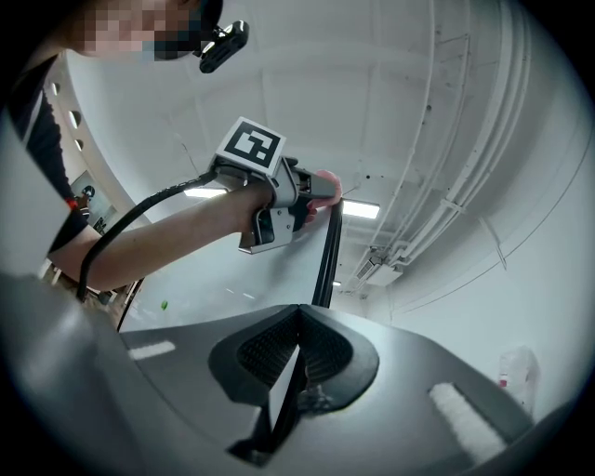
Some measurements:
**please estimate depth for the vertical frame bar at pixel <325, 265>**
0.210 meters

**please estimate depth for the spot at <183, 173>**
2.868 meters

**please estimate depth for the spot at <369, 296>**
4.128 meters

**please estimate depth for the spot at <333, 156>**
1.960 meters

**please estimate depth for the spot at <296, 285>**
0.207 meters

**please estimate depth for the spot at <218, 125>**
1.912 meters

